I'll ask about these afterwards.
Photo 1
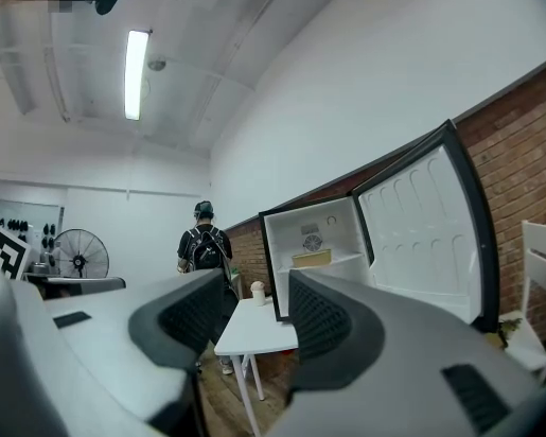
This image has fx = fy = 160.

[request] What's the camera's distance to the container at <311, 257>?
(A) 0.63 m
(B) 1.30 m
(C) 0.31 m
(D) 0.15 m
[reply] A
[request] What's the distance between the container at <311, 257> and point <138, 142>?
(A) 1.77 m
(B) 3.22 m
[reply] B
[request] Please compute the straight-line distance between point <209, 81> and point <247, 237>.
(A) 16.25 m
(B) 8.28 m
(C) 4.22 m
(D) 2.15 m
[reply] D
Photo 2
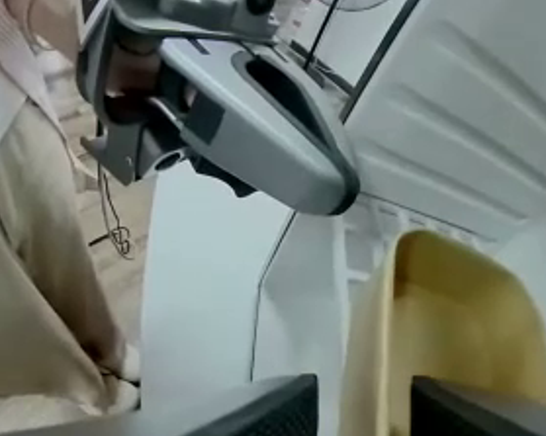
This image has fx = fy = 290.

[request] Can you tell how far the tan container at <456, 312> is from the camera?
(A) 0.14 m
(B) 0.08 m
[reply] A
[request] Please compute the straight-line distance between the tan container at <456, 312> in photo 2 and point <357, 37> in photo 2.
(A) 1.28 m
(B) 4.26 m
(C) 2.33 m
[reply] C
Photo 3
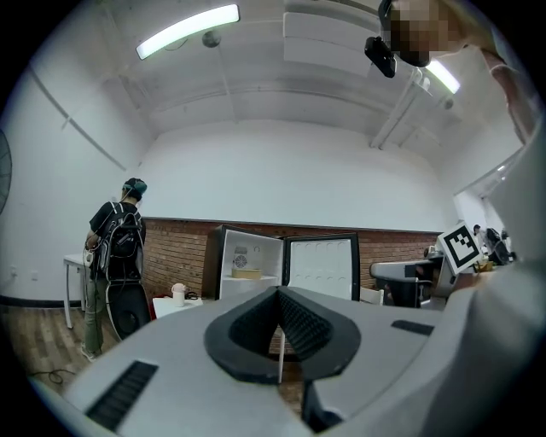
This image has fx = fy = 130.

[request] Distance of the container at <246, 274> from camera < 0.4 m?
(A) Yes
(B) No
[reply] B
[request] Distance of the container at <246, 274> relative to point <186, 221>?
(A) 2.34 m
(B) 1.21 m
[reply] B
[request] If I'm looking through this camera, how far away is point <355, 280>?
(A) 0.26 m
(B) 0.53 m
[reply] B
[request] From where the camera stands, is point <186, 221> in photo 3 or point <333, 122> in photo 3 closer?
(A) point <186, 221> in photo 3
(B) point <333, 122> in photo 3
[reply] A
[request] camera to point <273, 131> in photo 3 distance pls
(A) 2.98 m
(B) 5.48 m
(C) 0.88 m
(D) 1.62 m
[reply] D
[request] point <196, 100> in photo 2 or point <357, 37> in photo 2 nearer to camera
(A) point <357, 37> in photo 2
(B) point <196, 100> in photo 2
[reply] B
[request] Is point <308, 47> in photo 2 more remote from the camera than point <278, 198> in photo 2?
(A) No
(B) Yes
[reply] B
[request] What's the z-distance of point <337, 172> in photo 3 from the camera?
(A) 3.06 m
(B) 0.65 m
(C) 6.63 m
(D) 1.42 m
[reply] D
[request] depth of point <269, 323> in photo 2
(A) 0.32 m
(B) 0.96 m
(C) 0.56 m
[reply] A
